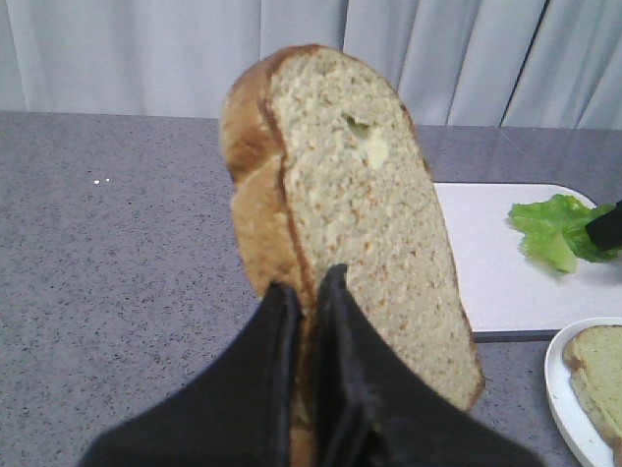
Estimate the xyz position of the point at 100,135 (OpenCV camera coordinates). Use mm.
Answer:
(-273, -128, 626)

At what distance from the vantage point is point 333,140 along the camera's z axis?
0.13 m

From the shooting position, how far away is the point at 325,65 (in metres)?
0.14

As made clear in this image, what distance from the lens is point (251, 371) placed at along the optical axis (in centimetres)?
7.7

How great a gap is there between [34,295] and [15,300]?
0.046 ft

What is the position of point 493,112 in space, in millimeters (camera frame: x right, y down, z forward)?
(293, -194, 768)

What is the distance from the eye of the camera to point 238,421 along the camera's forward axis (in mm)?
62

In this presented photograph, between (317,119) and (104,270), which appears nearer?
(317,119)

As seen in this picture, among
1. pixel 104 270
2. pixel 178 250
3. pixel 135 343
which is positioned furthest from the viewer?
pixel 178 250

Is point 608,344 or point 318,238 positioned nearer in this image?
point 318,238

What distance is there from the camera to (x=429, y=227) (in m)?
0.17

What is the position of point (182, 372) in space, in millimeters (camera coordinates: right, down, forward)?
(-94, 101, 358)

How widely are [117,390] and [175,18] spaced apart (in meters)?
0.48

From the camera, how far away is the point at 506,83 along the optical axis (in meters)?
0.74

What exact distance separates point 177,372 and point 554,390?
0.28 m

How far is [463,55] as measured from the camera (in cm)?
71.6

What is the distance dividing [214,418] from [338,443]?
24 millimetres

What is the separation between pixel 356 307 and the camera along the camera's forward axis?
0.10m

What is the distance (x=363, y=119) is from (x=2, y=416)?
31.5cm

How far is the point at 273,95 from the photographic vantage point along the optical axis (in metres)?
0.12

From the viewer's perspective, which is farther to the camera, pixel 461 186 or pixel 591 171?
pixel 591 171

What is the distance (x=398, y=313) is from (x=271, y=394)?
80 mm

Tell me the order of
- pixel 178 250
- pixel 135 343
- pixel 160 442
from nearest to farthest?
pixel 160 442
pixel 135 343
pixel 178 250
